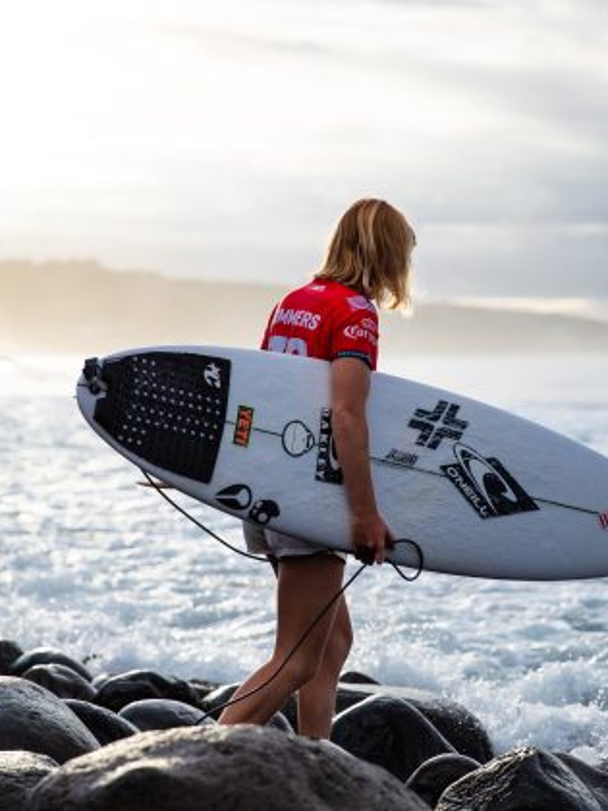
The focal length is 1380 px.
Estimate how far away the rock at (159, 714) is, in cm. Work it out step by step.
Endpoints: (120, 716), (203, 711)
Physical span ≈ 33.8 cm
Apparent span = √((203 − 120)² + (716 − 711)²) = 83 px
Depth = focal length × physical span / apparent span = 1380 × 33.8 / 83 = 562.0 cm
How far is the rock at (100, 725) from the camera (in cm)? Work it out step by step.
Endpoints: (63, 701), (137, 731)
Physical span ≈ 29.3 cm
Apparent span = √((137 − 63)² + (731 − 701)²) = 80 px
Depth = focal length × physical span / apparent span = 1380 × 29.3 / 80 = 505.4 cm
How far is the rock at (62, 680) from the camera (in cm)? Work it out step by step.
Endpoints: (33, 665), (93, 699)
Physical span ≈ 32.0 cm
Apparent span = √((93 − 33)² + (699 − 665)²) = 69 px
Depth = focal length × physical span / apparent span = 1380 × 32.0 / 69 = 640.0 cm
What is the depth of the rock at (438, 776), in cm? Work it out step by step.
Endpoints: (420, 797), (467, 756)
Physical span ≈ 21.1 cm
Apparent span = √((467 − 420)² + (797 − 756)²) = 62 px
Depth = focal length × physical span / apparent span = 1380 × 21.1 / 62 = 469.6 cm
